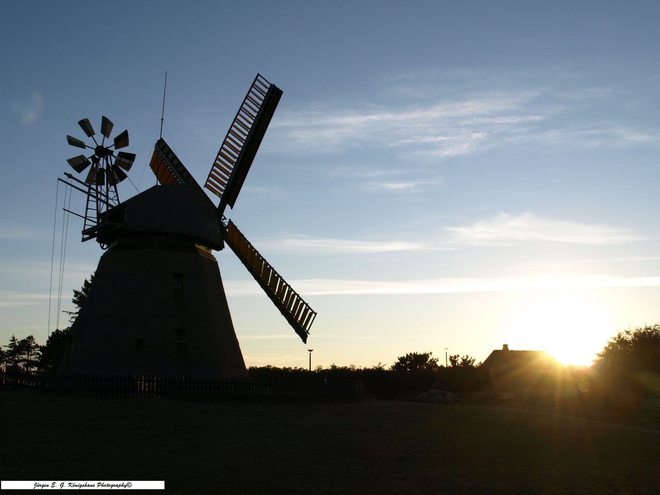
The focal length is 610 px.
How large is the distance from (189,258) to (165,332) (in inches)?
131

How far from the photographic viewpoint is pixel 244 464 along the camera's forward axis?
1347cm

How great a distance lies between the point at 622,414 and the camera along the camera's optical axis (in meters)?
32.0

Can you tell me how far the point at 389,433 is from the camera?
1919cm

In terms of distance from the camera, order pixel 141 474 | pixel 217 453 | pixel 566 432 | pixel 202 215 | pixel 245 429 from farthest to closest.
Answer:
pixel 202 215
pixel 566 432
pixel 245 429
pixel 217 453
pixel 141 474

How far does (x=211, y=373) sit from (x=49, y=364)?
130 feet

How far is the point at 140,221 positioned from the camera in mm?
24547

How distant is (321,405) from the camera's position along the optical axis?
26094mm

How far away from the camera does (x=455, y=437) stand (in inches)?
758

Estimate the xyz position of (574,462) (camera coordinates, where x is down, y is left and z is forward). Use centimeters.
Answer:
(587, -670, 1678)

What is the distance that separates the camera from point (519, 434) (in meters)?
20.9

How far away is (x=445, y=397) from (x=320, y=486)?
22.9 m

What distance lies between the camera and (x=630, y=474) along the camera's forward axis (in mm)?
15602

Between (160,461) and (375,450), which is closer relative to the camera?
(160,461)

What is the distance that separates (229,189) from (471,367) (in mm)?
33938

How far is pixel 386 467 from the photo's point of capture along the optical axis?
14609mm

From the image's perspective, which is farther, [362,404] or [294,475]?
[362,404]

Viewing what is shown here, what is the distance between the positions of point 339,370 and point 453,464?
38443 mm

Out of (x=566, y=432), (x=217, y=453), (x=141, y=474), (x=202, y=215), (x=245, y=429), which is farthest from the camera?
(x=202, y=215)

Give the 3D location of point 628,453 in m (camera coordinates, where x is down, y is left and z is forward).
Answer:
(6.27, -9.08, 18.69)

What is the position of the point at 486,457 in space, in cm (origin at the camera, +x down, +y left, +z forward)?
(569, -424, 1661)

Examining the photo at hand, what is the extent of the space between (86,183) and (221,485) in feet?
53.7

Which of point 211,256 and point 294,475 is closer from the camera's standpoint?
point 294,475
